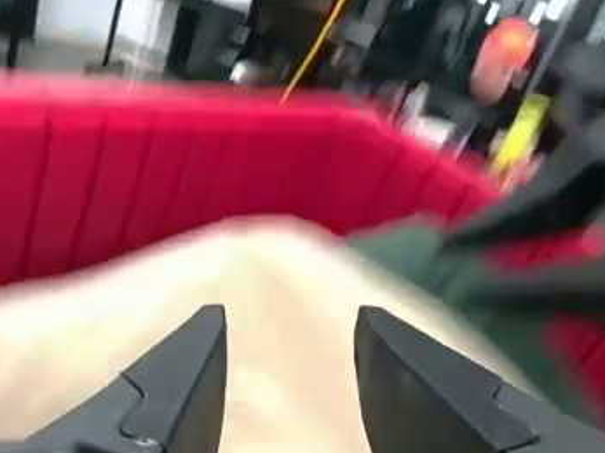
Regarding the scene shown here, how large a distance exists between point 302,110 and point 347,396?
22.8 centimetres

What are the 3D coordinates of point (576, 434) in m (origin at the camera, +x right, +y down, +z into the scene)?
(0.029, 0.022, 0.063)

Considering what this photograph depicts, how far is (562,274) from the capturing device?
0.238m

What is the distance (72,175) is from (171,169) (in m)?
0.064

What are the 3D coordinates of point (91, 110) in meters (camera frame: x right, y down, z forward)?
(-0.106, -0.058, 0.271)

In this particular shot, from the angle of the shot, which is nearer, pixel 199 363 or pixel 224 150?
pixel 199 363

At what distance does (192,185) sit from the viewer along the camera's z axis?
0.344 metres

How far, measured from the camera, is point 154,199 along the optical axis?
1.068 feet

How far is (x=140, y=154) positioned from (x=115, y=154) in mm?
16

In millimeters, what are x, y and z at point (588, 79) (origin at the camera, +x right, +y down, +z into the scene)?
(131, -68, 282)

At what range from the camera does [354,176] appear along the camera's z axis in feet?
1.428

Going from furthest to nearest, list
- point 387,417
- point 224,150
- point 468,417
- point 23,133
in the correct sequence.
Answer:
point 224,150
point 23,133
point 387,417
point 468,417

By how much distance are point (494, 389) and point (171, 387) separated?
0.040 meters

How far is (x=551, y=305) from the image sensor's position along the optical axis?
23.7cm

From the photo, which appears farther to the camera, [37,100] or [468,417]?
[37,100]

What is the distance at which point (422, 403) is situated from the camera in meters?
0.076

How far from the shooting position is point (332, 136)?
42.5 centimetres

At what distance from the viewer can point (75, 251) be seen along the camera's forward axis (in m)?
0.300

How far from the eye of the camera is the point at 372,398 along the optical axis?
0.316 feet

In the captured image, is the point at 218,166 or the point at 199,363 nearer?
the point at 199,363

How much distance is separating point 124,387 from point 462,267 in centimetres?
21.4

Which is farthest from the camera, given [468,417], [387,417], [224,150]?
[224,150]
